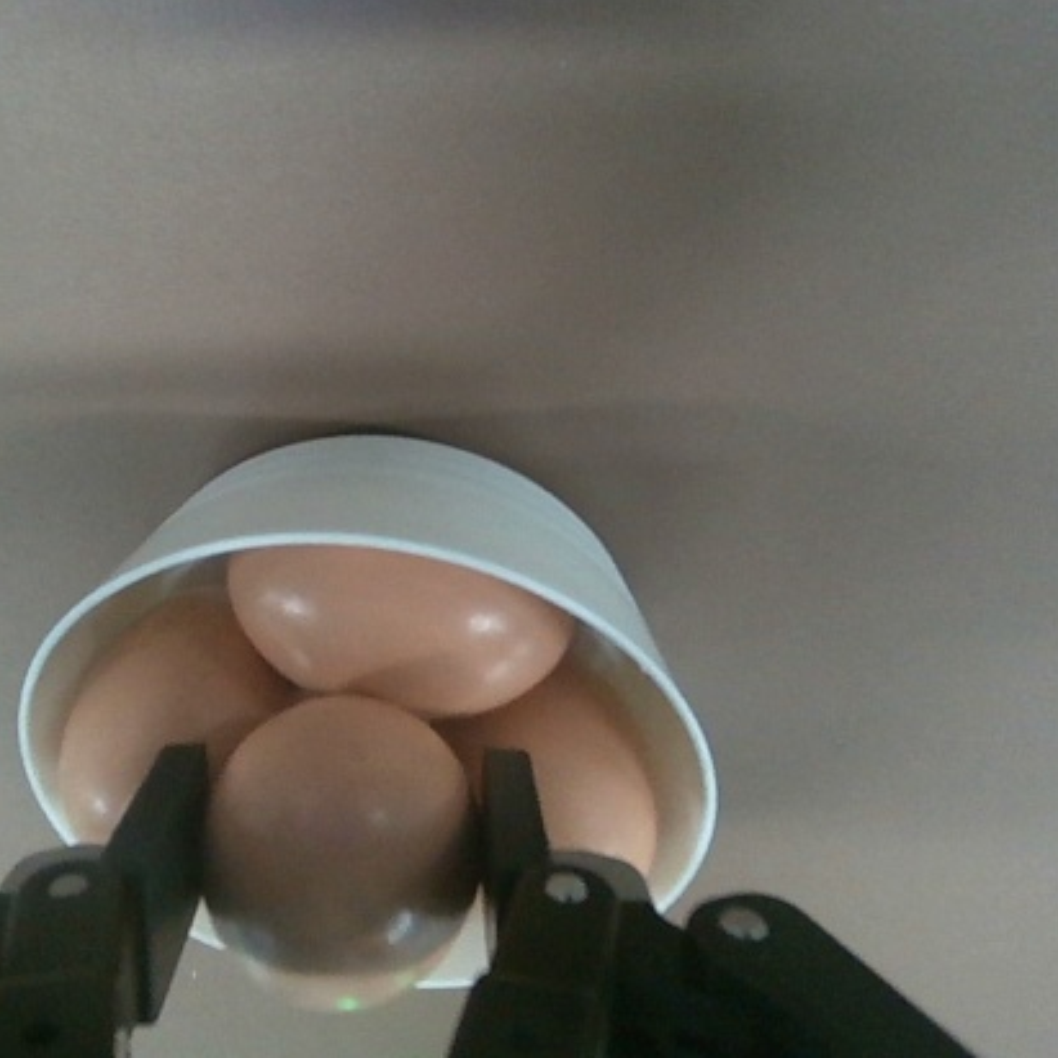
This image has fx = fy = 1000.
**How far should the jaws open to grab the egg located at column 338, row 832? Report lengths in m. A rough figure will do. Leave out the unit.**
0.04

**Camera-to-egg located at column 338, row 832 range? Report lengths in m. A rough figure will do. Leave out the unit.**
0.14

**What is the distance between the camera and the bowl located at column 359, row 480? Report lengths in m. A rough figure will do. Leave out the unit.**
0.16

